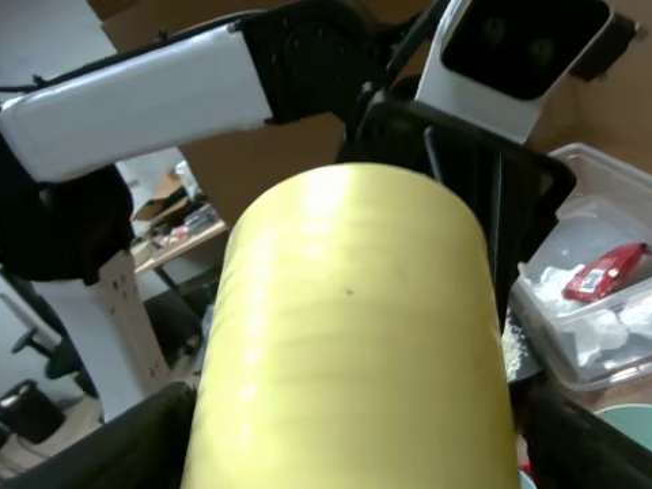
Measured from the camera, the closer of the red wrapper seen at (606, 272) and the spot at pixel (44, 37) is the red wrapper seen at (606, 272).
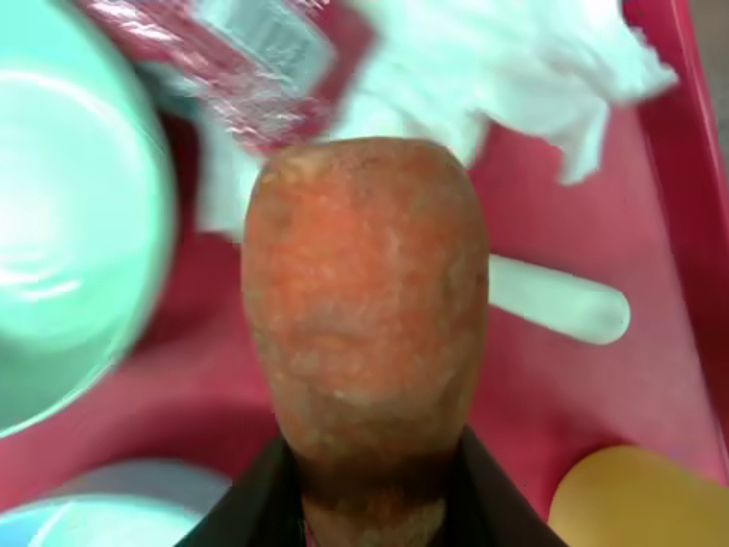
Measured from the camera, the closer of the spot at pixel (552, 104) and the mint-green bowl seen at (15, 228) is the spot at pixel (552, 104).
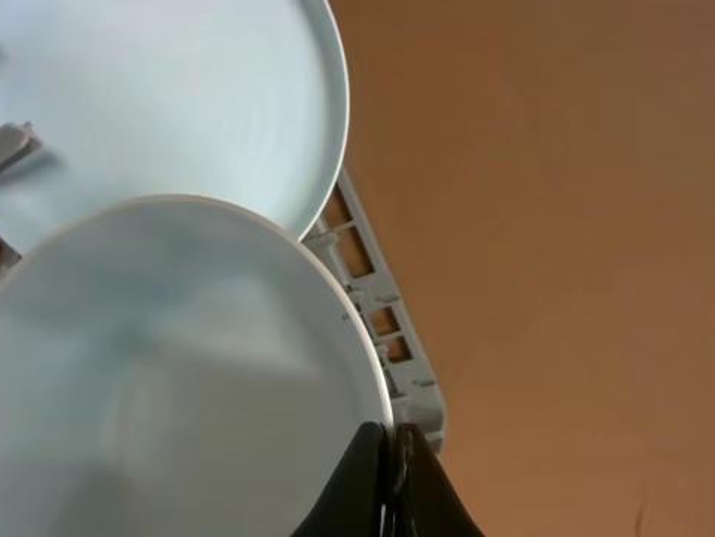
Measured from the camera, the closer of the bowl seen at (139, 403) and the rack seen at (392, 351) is the bowl.
